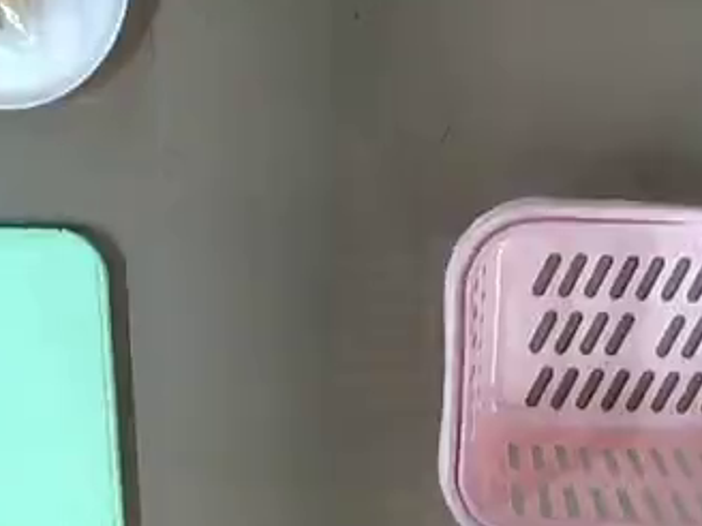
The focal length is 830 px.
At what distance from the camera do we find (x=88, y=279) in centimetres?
62.8

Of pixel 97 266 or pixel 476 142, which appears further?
pixel 97 266

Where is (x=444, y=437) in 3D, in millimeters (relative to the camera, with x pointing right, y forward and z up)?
(51, 449, -96)

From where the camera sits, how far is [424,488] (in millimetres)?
611

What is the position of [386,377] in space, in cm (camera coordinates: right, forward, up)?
(2.7, 60.5, -8.4)

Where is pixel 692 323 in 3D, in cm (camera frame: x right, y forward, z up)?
(24.1, 56.3, -4.3)

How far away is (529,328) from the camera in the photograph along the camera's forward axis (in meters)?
0.580

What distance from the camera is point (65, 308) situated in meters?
0.634

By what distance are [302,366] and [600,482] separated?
229 mm

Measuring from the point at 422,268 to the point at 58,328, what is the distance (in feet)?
0.899

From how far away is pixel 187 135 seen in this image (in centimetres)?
60.8

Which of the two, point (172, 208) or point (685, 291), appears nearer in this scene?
point (685, 291)

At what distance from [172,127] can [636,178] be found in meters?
0.327

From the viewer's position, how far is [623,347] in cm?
57.2

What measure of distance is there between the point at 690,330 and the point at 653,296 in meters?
0.036

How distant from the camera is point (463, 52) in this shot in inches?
22.39

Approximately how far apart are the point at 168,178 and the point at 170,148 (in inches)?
0.83

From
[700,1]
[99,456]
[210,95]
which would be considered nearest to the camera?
[700,1]

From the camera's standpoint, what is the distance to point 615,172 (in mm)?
561

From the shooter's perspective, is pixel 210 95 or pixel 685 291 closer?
pixel 685 291

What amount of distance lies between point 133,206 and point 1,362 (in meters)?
0.160

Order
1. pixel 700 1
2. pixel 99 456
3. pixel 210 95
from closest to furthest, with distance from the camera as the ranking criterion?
pixel 700 1 → pixel 210 95 → pixel 99 456

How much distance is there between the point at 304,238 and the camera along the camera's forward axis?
0.603m
